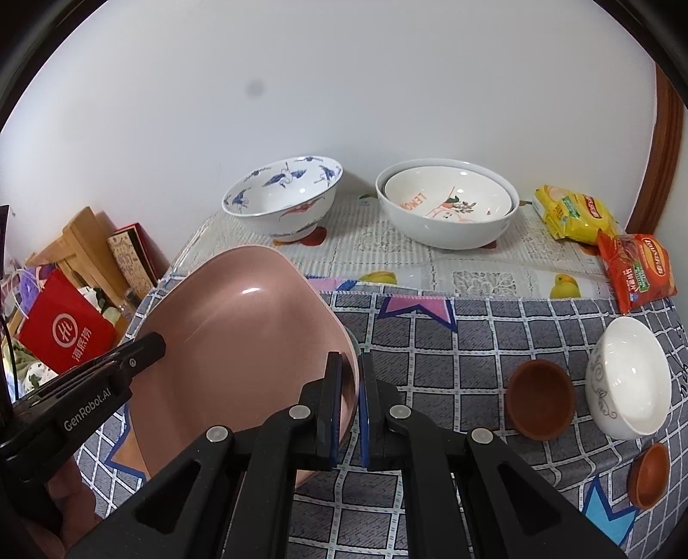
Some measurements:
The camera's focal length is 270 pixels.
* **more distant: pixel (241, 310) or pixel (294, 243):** Pixel (294, 243).
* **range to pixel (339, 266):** 33 cm.
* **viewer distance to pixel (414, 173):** 38 cm.
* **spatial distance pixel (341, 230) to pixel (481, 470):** 36 cm.
